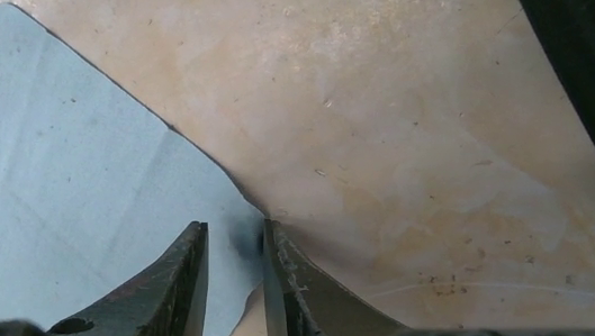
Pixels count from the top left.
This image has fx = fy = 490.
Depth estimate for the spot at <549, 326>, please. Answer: 0.132 m.
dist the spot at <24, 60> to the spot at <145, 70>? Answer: 0.054 m.
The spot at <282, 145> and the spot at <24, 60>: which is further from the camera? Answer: The spot at <24, 60>.
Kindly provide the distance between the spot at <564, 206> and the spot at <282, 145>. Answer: 0.074 m.
